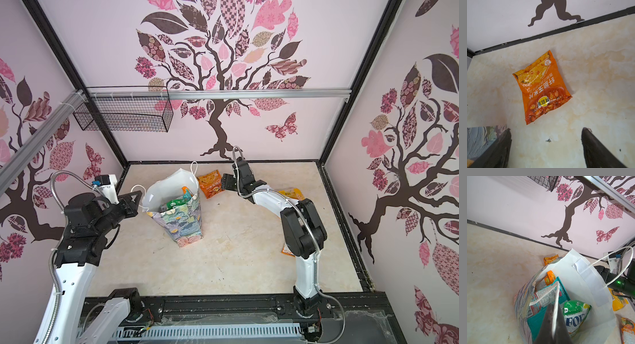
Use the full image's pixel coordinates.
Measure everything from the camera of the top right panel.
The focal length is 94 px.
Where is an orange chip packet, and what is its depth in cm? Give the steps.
Position in the image: (541, 88)
Edge pixels: (527, 67), (551, 110)
Apparent size = √((551 − 527)² + (110 − 67)²) = 49 px
Physical size ≈ 13.7 cm
Depth = focal length × physical size / apparent size = 94 × 13.7 / 49 = 26.3 cm
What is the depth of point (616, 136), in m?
0.170
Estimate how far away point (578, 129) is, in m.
0.200
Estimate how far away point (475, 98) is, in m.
0.408
